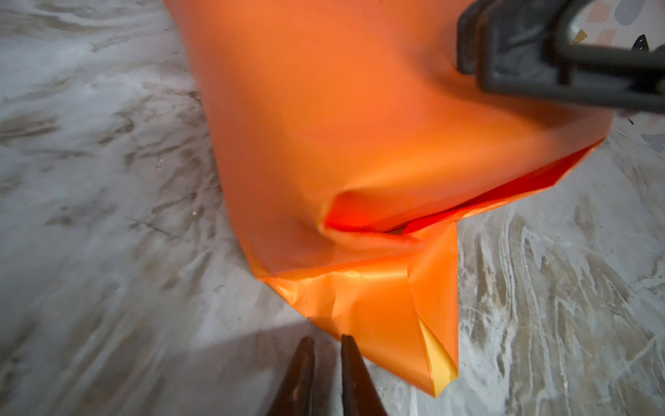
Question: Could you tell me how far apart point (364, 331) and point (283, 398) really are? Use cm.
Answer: Approximately 4.7 centimeters.

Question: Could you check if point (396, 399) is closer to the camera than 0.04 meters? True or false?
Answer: False.

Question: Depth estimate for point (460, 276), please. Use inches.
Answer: Approximately 5.5 inches.

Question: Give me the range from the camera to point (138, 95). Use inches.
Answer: Approximately 4.6 inches.

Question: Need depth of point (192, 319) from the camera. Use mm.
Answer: Approximately 89 millimeters.

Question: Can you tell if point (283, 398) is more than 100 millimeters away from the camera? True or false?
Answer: False.

